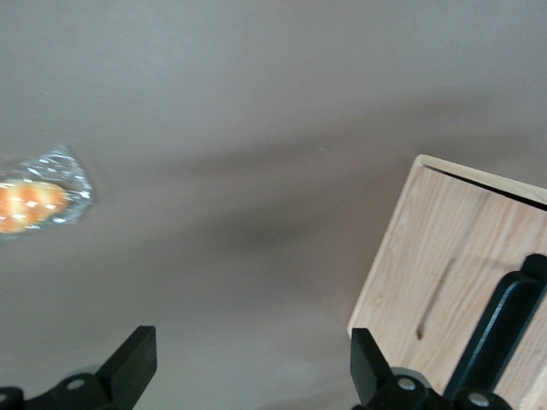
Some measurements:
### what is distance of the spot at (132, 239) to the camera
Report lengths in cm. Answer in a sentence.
The depth of the spot at (132, 239) is 46.1cm.

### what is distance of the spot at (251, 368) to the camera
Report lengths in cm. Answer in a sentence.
The depth of the spot at (251, 368) is 59.1cm.

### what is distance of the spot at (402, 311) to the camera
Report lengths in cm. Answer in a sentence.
The depth of the spot at (402, 311) is 46.9cm.

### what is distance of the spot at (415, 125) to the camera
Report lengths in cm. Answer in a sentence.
The depth of the spot at (415, 125) is 49.8cm.

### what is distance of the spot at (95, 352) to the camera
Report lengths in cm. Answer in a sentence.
The depth of the spot at (95, 352) is 50.7cm.

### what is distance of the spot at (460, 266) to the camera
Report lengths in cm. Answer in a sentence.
The depth of the spot at (460, 266) is 38.7cm.

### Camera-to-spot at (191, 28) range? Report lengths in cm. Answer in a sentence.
The spot at (191, 28) sits 39.1cm from the camera.

